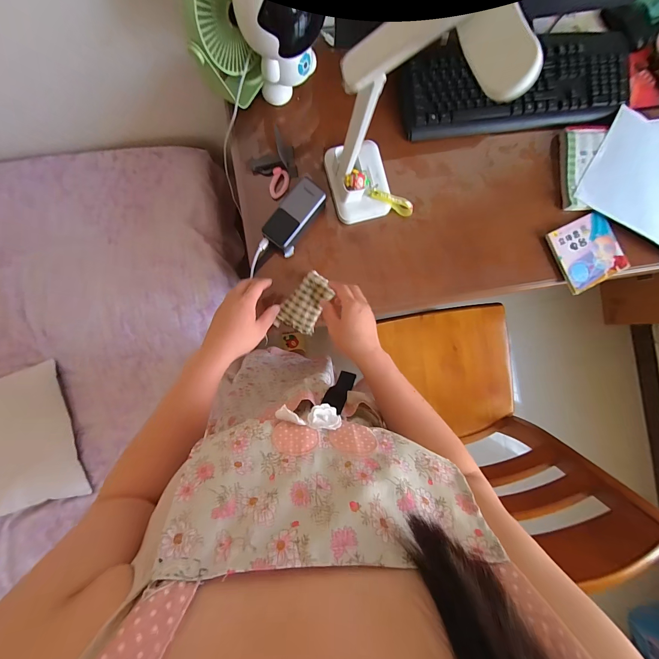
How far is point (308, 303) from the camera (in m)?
0.548
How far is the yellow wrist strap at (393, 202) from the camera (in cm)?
56.1
